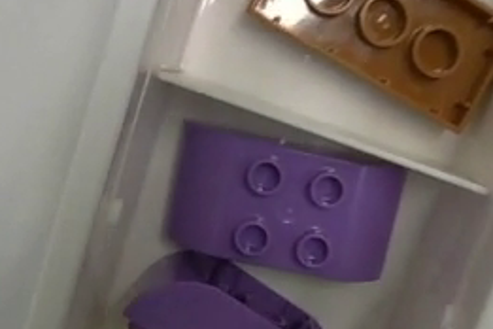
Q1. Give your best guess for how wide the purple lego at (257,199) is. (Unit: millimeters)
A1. 31 millimetres

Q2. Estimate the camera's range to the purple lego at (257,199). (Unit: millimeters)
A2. 186 millimetres

